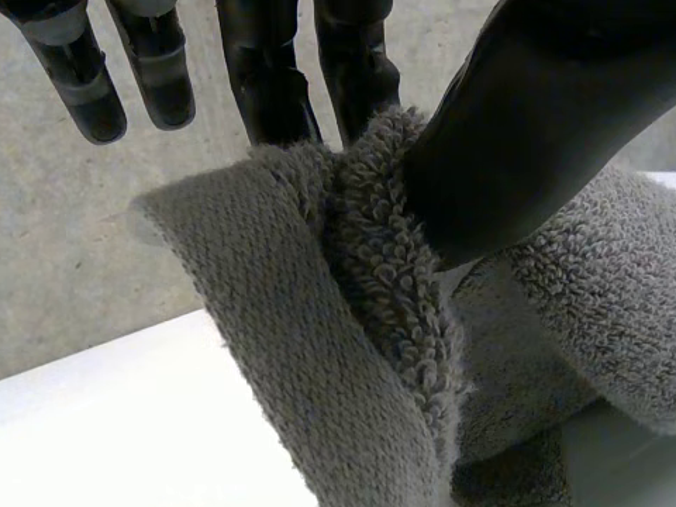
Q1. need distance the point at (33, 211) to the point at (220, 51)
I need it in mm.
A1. About 293 millimetres, straight-line.

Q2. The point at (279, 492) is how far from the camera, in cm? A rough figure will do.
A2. That's 34 centimetres.

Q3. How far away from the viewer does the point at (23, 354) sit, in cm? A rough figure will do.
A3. 64 centimetres from the camera.

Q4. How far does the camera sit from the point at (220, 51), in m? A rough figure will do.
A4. It's about 0.70 metres away.

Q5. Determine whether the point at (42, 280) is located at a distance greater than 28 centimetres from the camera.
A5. yes

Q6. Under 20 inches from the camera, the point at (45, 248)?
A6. no

